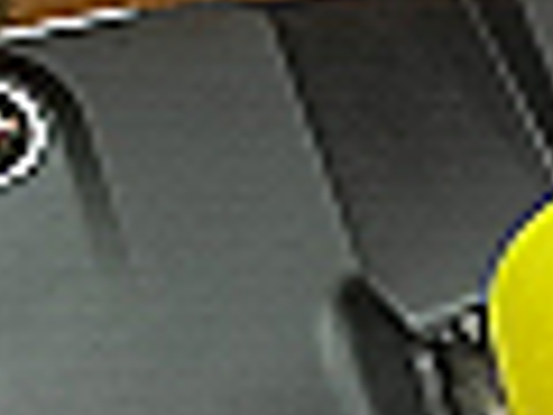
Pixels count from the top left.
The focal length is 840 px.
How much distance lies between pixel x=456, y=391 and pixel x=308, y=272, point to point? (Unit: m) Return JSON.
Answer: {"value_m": 0.102}
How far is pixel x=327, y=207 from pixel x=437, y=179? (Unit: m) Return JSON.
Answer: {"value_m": 0.079}
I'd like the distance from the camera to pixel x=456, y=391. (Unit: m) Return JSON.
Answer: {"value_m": 0.441}
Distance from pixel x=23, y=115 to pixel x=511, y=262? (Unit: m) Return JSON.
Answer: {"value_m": 0.333}
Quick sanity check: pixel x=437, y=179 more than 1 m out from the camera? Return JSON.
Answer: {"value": false}
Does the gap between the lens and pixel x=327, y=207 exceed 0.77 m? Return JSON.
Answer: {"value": false}
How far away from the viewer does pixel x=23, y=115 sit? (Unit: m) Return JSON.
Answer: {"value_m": 0.453}
